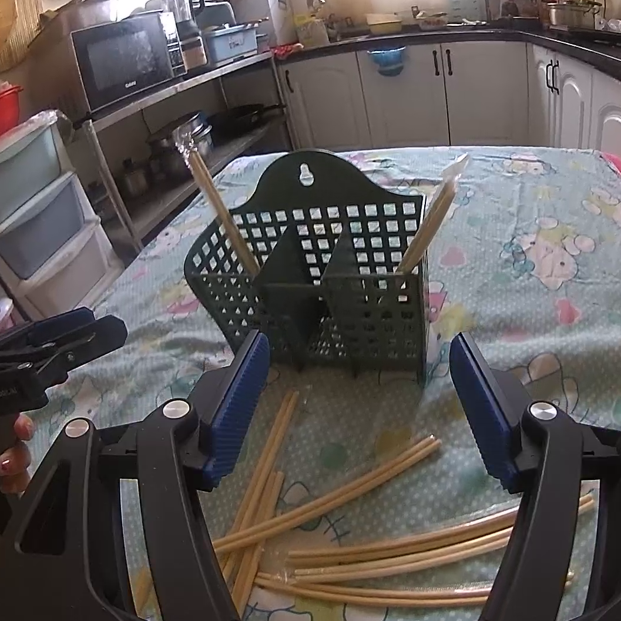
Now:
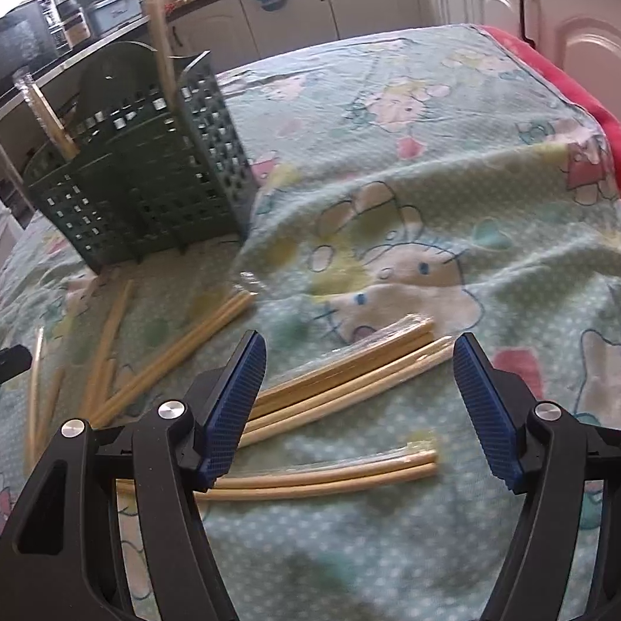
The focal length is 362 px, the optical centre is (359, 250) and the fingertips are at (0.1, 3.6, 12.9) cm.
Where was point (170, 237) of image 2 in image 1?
[346, 361]
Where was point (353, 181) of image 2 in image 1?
[524, 343]
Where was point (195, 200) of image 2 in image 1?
[391, 341]
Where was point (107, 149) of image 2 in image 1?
[316, 282]
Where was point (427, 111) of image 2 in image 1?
[578, 269]
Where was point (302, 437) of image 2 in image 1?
[479, 563]
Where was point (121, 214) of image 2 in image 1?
[298, 328]
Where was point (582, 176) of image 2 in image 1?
out of view
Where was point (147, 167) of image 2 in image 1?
[355, 307]
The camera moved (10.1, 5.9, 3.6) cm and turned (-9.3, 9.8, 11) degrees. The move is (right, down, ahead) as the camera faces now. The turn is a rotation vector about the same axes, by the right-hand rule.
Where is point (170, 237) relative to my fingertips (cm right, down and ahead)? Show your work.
In image 1: (346, 361)
Lens distortion: too large to triangulate
Depth by eye ≈ 25.5 cm
Right of the camera ≈ -14.8 cm
Down from the camera ≈ -1.0 cm
Offset = (right, down, depth) - fingertips = (-14.8, -1.0, 25.5) - (0.1, 3.6, 12.9) = (-14.9, -4.6, 12.6) cm
Is that point where the fingertips would close? no
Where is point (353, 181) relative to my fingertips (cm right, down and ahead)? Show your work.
In image 1: (524, 343)
Lens distortion: too large to triangulate
Depth by eye ≈ 25.8 cm
Right of the camera = (x - centre x) × depth / focal length = (353 - 359) × 25.8 / 362 = -0.4 cm
Down from the camera = (y - centre y) × depth / focal length = (181 - 250) × 25.8 / 362 = -4.9 cm
Offset = (right, down, depth) - fingertips = (-0.4, -4.9, 25.8) - (0.1, 3.6, 12.9) = (-0.5, -8.5, 12.9) cm
Is that point where the fingertips would close? no
